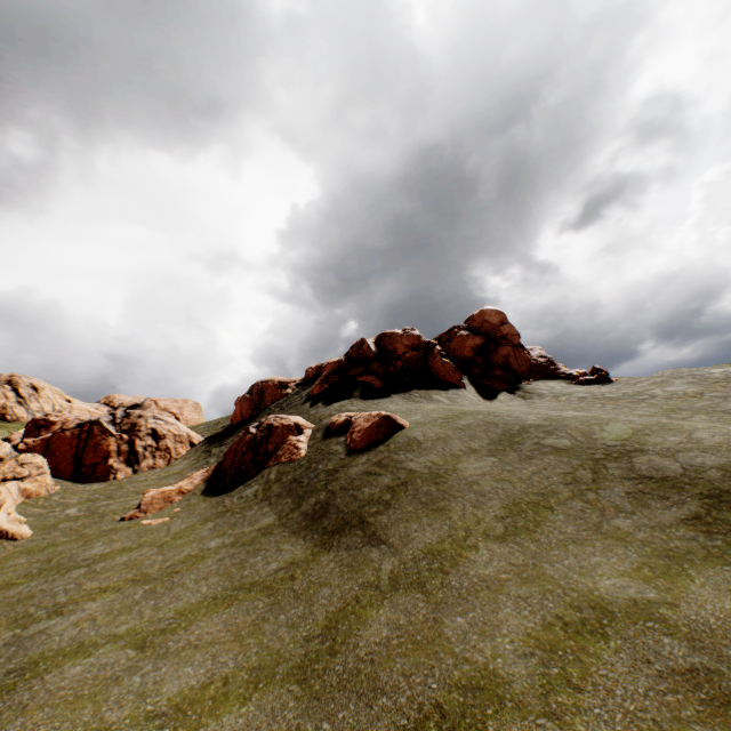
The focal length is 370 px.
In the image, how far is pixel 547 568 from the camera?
865cm

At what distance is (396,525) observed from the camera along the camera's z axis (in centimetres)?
1098

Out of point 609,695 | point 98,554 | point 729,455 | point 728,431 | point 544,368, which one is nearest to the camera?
point 609,695

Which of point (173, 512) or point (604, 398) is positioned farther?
point (604, 398)

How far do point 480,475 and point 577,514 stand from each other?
3166mm

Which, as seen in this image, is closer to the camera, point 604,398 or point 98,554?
point 98,554

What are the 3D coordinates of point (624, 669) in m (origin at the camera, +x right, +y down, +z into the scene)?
(4.30, 5.06, 6.07)

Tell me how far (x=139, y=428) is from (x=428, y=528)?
27.6 m

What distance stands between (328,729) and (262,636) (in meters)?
2.96

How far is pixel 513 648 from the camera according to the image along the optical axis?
6.64 metres

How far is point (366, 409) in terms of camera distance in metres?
21.7

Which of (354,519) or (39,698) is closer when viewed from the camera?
(39,698)

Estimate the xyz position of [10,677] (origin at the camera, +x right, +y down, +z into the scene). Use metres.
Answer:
(-7.73, 6.81, 7.96)

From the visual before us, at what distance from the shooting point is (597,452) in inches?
527

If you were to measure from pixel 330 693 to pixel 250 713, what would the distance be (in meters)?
1.49

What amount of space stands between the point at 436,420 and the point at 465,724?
13.0 meters

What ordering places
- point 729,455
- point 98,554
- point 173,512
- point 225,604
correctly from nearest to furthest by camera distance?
point 225,604
point 729,455
point 98,554
point 173,512

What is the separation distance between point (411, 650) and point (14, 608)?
12455 millimetres

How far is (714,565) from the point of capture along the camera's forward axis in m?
8.16

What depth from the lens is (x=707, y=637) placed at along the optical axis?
639 centimetres

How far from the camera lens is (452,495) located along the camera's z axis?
1198cm

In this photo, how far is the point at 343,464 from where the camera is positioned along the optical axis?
15.7m

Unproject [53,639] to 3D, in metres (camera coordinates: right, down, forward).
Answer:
(-7.80, 6.83, 9.12)
